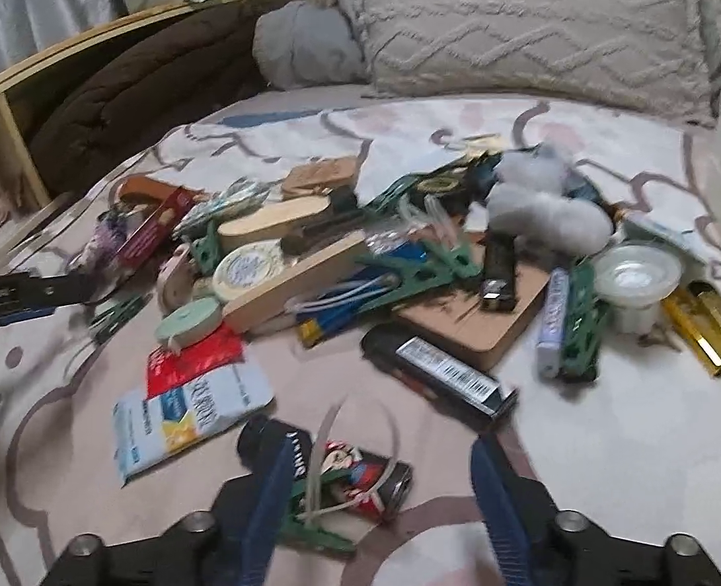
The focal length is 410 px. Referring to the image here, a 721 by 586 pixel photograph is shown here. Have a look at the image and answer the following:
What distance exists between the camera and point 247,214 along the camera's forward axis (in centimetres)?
31.7

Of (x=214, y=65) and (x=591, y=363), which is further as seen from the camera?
(x=214, y=65)

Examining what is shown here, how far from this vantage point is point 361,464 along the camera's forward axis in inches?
5.73

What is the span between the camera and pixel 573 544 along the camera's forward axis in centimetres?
6.0

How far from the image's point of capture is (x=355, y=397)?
7.36 inches

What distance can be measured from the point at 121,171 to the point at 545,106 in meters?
0.552

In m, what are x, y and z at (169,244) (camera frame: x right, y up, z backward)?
(-0.157, 0.043, -0.310)

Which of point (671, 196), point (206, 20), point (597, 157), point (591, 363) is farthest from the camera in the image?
point (206, 20)

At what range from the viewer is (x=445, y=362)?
0.588 feet

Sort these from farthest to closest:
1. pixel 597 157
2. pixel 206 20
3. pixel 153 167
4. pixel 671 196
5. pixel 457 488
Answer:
pixel 206 20 > pixel 153 167 > pixel 597 157 > pixel 671 196 > pixel 457 488

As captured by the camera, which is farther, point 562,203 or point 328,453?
point 562,203

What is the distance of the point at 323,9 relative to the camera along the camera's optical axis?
0.787m

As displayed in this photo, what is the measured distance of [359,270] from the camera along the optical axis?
230 millimetres

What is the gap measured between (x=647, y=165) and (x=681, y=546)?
1.208ft

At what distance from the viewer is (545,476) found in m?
0.134

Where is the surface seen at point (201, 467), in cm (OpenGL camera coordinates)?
(-7.6, -8.0, -17.0)

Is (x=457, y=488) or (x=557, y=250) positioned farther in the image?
(x=557, y=250)

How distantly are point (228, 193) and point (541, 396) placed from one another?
33.5cm

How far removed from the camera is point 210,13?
2.386ft

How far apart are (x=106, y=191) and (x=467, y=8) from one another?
2.132 ft

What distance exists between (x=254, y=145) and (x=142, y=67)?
36.6cm

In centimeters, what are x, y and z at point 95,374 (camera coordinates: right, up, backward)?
(-18.6, -5.1, -23.7)

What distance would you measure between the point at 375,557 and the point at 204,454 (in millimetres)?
98
